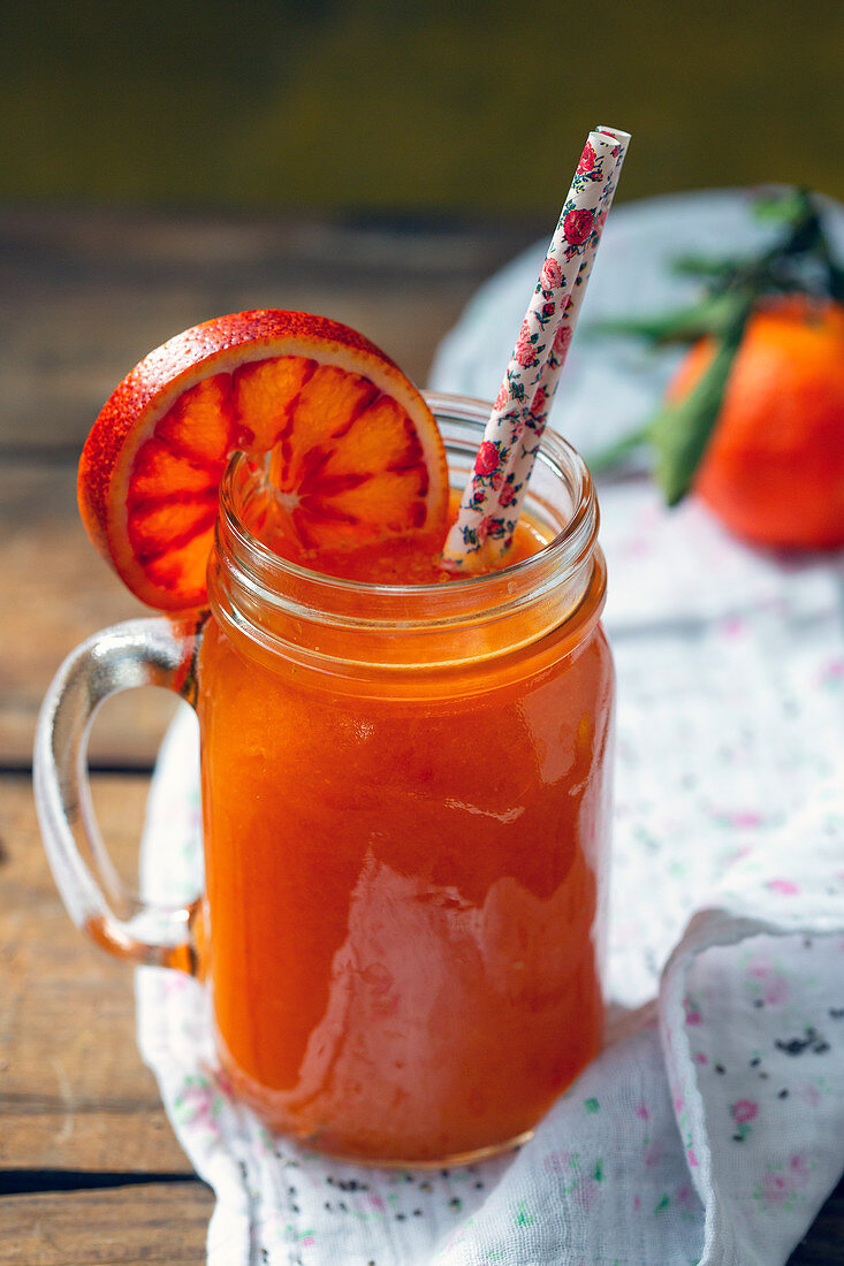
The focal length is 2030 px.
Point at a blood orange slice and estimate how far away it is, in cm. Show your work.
Pixel: (256, 409)
Opposite edges: (78, 485), (428, 412)
Apparent size = √((428 − 78)² + (485 − 412)²) = 358 px
True size ≈ 6.5 cm
Depth = focal length × true size / apparent size = 2030 × 6.5 / 358 = 36.9 cm
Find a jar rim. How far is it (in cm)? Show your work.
Pixel: (464, 585)
Opposite edges: (217, 532), (597, 509)
Apparent size = √((597 − 217)² + (532 − 509)²) = 381 px
True size ≈ 6.9 cm
Depth = focal length × true size / apparent size = 2030 × 6.9 / 381 = 36.8 cm
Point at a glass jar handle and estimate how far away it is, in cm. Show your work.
Pixel: (74, 790)
Opposite edges: (107, 631), (112, 952)
Apparent size = √((112 − 107)² + (952 − 631)²) = 321 px
True size ≈ 6.4 cm
Depth = focal length × true size / apparent size = 2030 × 6.4 / 321 = 40.5 cm
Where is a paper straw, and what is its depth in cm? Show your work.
Pixel: (533, 364)
Opposite edges: (469, 569), (614, 128)
Apparent size = √((614 − 469)² + (569 − 128)²) = 464 px
True size ≈ 8.3 cm
Depth = focal length × true size / apparent size = 2030 × 8.3 / 464 = 36.3 cm
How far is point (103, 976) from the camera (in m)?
0.450
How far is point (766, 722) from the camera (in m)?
0.519
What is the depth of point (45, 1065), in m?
0.427
